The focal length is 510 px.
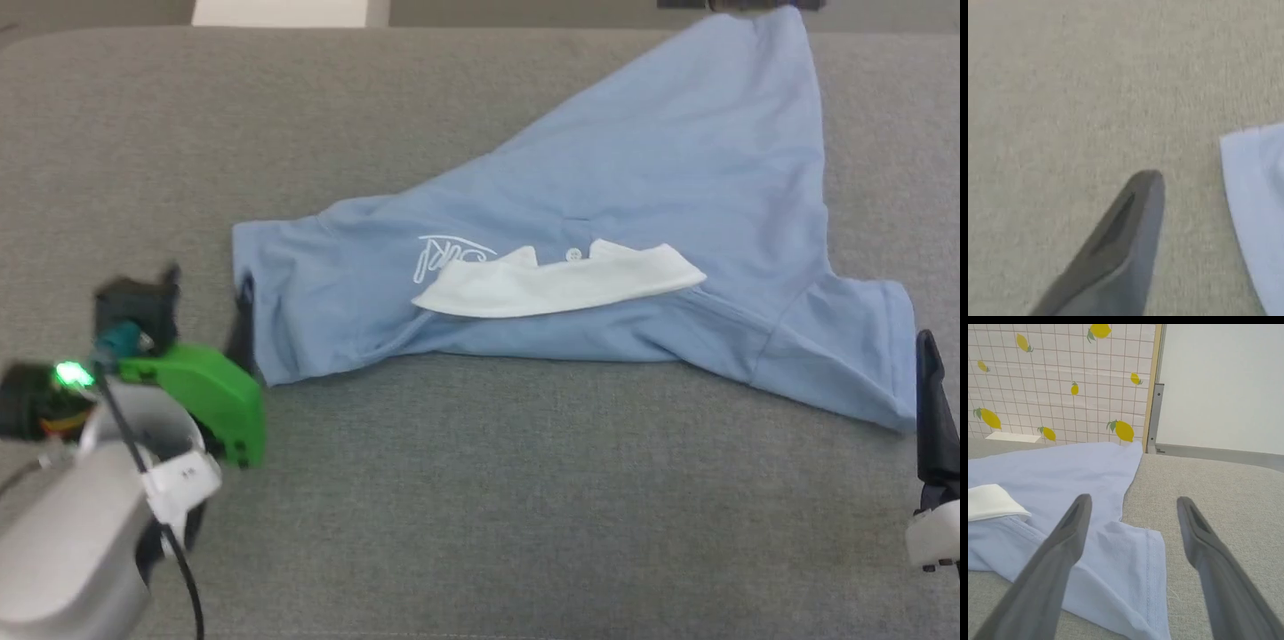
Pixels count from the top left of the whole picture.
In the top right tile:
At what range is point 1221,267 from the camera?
0.198 m

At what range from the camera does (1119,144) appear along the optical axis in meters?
0.258

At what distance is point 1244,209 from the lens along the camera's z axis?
0.206 m

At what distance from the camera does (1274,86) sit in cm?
24.7

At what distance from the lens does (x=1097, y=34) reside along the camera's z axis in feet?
1.082

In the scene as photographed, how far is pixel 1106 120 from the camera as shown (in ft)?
0.895

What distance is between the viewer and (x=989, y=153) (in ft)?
0.951

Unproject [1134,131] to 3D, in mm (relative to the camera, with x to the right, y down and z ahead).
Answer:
(5, -14, 259)

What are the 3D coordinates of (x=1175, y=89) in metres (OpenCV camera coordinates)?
(0.026, -0.037, 0.270)

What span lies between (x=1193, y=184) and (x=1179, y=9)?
14.3 centimetres

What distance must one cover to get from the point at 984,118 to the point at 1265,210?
7.01 inches

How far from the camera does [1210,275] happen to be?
0.198 meters

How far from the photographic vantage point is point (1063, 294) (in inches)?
3.13

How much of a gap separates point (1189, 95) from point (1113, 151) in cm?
4.8

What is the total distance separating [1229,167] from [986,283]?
0.116 m

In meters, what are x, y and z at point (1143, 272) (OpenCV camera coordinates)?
(0.003, 0.020, 0.089)
